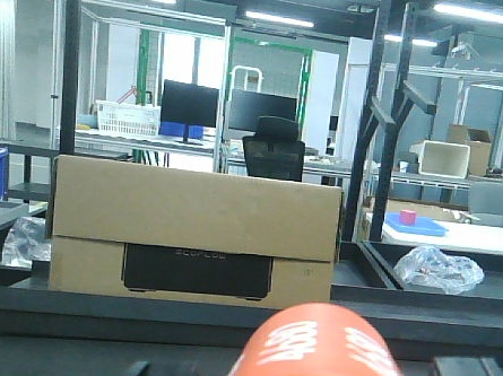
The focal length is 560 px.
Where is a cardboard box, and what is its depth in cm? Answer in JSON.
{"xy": [142, 230], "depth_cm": 87.2}
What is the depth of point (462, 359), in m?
0.105
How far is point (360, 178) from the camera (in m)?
1.857
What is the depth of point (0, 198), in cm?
154.6
